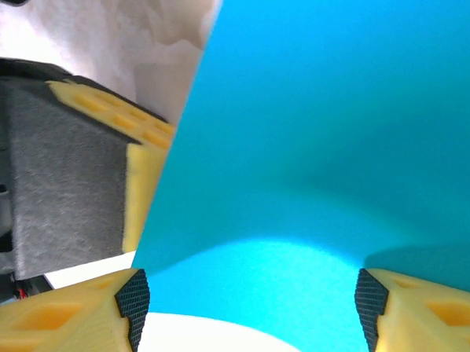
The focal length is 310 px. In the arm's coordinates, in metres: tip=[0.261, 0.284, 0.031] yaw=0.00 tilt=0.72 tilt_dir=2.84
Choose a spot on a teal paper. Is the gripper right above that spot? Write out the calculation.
Teal paper: pixel (338, 149)
Spot straight below the gripper: (283, 261)
Gap right in the image ≈ 0.016 m
Gap up in the image ≈ 0.041 m
Image right, in the arm's axes = (cos(yaw), sin(yaw)) = (cos(0.00), sin(0.00)) = (1.000, 0.000)
Image up, in the arm's axes = (-sin(yaw), cos(yaw)) = (0.000, 1.000)
Move = gap right × image right + gap up × image up = 0.016 × (1.000, 0.000) + 0.041 × (0.000, 1.000) = (0.016, 0.041) m
New position = tip + move = (0.261, 0.284) + (0.016, 0.041) = (0.277, 0.325) m
Distance to move = √(0.016² + 0.041²) = 0.044 m
Lined up (within 0.02 m)? 0.044 ≥ 0.02, so no
